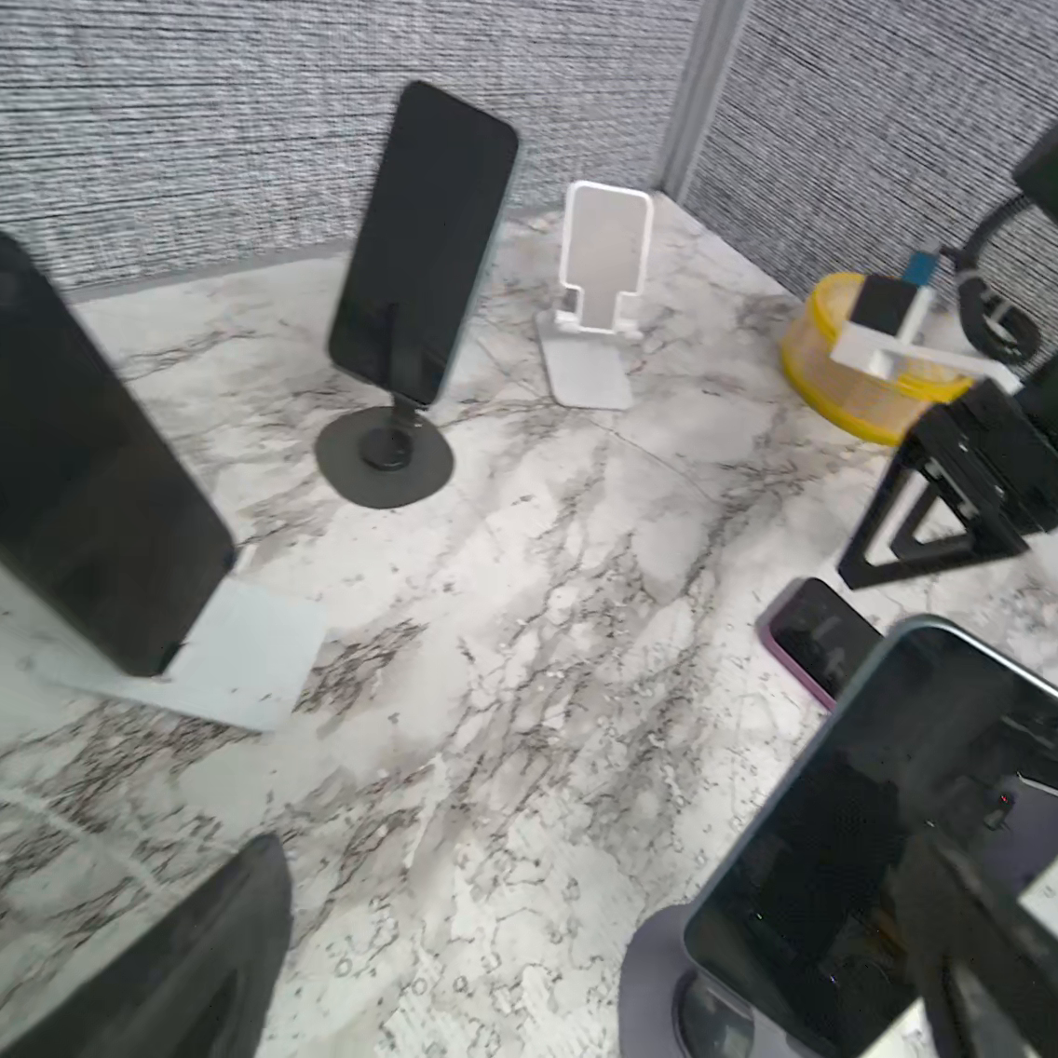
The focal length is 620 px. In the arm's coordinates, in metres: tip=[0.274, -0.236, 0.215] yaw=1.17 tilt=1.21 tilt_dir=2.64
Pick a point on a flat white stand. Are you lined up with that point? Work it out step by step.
Flat white stand: pixel (250, 657)
Where the gripper would land if lowered straight down: (449, 1027)
Offset right in the picture ≈ -0.113 m
Offset up in the picture ≈ 0.130 m
Picture right, in the arm's axes = (cos(yaw), sin(yaw)) = (cos(1.17), sin(1.17)) = (0.390, 0.921)
Picture up, in the arm's axes = (-sin(yaw), cos(yaw)) = (-0.921, 0.390)
Move = offset right × picture right + offset up × picture up = -0.113 × (0.390, 0.921) + 0.130 × (-0.921, 0.390) = (-0.164, -0.053) m
Target = tip + move = (0.274, -0.236) + (-0.164, -0.053) = (0.110, -0.289) m
Distance to move = √((-0.164)² + (-0.053)²) = 0.172 m
Lined up (within 0.02 m)? 0.172 ≥ 0.02, so no
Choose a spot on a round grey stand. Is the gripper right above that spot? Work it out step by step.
Round grey stand: pixel (657, 988)
Where the gripper would land if lowered straight down: (449, 1027)
Offset right in the picture ≈ 0.087 m
Offset up in the picture ≈ 0.013 m
Picture right, in the arm's axes = (cos(yaw), sin(yaw)) = (cos(1.17), sin(1.17)) = (0.390, 0.921)
Picture up, in the arm's axes = (-sin(yaw), cos(yaw)) = (-0.921, 0.390)
Move = offset right × picture right + offset up × picture up = 0.087 × (0.390, 0.921) + 0.013 × (-0.921, 0.390) = (0.022, 0.085) m
Target = tip + move = (0.274, -0.236) + (0.022, 0.085) = (0.296, -0.151) m
Distance to move = √(0.022² + 0.085²) = 0.088 m
Lined up (within 0.02 m)? 0.088 ≥ 0.02, so no
